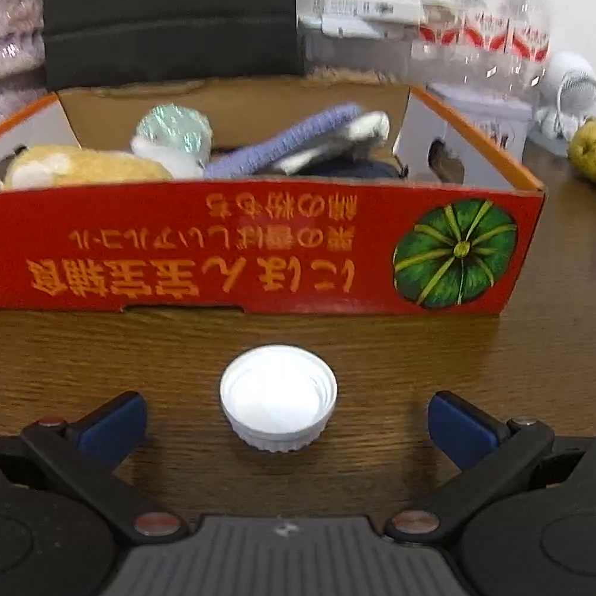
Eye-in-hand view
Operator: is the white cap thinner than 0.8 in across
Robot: No
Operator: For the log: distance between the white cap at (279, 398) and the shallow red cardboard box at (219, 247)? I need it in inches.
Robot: Approx. 2.7 in
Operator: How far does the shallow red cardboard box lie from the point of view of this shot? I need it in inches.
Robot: Approx. 7.2 in
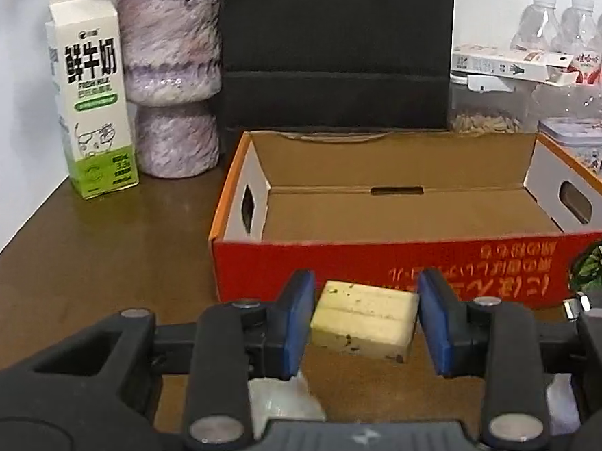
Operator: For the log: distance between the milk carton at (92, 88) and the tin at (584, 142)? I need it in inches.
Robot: Approx. 22.8 in
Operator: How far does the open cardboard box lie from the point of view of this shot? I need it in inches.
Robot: Approx. 13.2 in
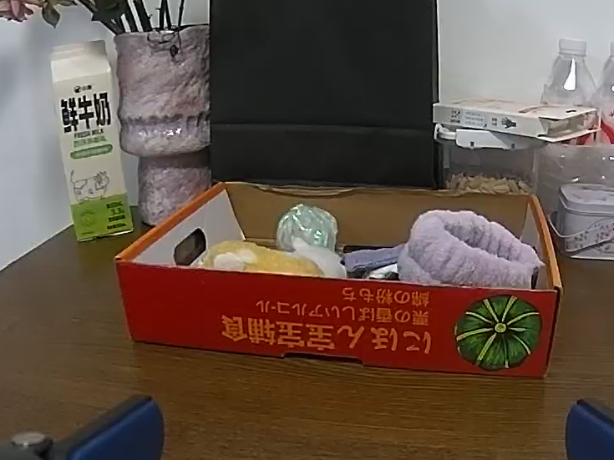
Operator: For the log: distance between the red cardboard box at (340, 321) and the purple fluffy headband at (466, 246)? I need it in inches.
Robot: Approx. 4.0 in
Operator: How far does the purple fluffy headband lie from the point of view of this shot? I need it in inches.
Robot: Approx. 16.0 in
